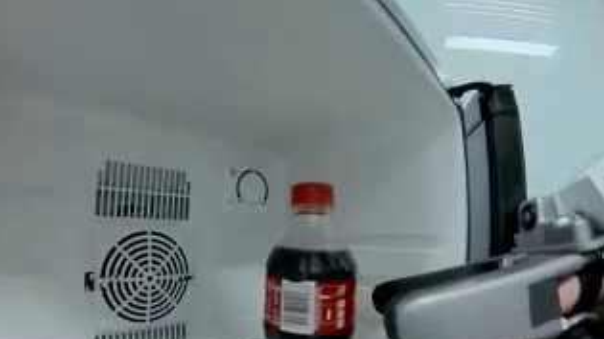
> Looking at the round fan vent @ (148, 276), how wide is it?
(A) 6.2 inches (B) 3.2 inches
B
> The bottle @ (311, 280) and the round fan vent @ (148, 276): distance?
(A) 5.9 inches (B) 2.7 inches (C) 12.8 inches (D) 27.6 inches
A
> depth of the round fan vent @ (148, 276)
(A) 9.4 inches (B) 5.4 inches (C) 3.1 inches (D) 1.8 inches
A
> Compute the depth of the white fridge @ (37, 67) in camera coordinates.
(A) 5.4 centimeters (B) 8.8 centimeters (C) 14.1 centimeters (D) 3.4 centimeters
C
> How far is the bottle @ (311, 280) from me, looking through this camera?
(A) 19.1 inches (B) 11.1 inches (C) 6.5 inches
C
